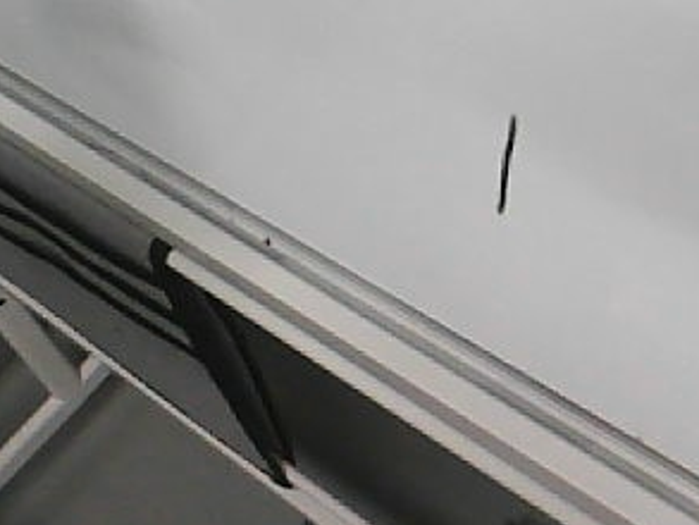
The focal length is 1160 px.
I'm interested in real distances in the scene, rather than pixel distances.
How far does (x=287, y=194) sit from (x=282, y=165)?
0.02 m

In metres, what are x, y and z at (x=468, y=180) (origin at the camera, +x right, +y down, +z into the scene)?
(0.031, -0.022, 0.310)

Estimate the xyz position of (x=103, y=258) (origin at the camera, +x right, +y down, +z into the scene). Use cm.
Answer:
(-13.5, -0.2, 63.2)

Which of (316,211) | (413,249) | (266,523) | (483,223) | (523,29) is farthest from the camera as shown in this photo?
(266,523)

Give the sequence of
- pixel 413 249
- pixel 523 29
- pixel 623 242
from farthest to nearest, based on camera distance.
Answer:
pixel 413 249 → pixel 623 242 → pixel 523 29

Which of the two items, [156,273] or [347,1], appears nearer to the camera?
[347,1]

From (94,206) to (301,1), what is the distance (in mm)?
320

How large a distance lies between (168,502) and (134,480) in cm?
5.4

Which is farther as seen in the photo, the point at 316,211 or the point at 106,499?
the point at 106,499

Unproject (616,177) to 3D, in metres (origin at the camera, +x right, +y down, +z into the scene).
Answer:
(0.059, -0.019, 0.265)

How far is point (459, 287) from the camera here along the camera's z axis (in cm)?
36.2

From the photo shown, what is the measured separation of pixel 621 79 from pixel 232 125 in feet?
0.57

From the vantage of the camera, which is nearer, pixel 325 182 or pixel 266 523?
pixel 325 182

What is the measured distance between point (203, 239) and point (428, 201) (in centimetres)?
19.0

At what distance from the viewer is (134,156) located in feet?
1.56

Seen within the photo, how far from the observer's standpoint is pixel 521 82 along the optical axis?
10.32 inches

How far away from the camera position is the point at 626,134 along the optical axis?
251 mm

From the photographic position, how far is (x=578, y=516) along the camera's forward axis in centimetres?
46.2

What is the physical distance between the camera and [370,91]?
0.31 metres

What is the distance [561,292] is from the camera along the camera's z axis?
32.1 cm

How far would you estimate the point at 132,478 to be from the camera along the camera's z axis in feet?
4.52

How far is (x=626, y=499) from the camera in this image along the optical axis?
0.40 metres

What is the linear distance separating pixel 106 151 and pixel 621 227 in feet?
0.89
